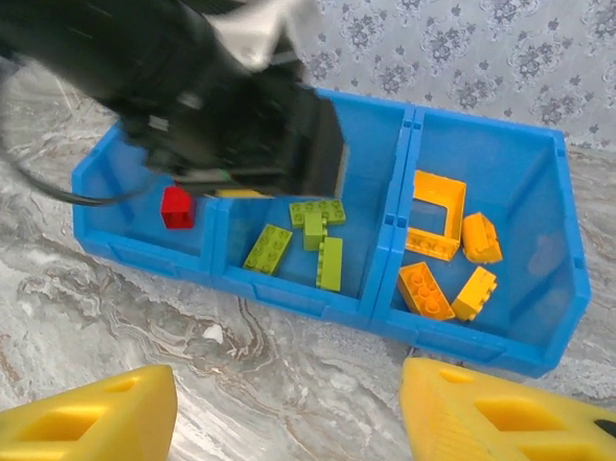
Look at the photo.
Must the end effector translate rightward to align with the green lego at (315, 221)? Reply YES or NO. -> YES
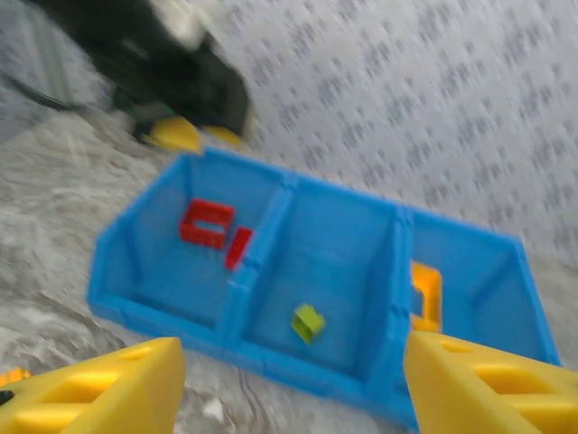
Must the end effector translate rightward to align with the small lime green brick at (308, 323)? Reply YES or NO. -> YES
